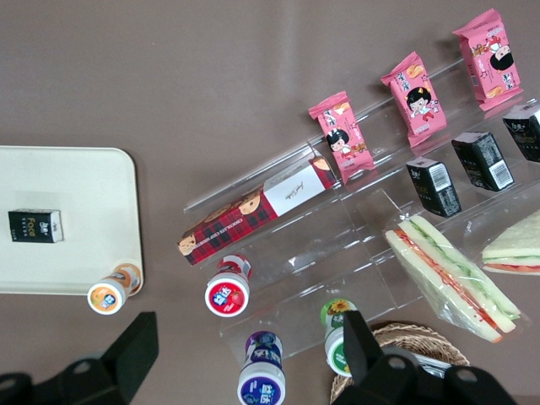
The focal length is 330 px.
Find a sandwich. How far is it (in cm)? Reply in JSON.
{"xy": [451, 275], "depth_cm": 35.1}
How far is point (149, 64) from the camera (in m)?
0.508
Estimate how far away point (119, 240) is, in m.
0.569
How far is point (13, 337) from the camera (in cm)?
61.9
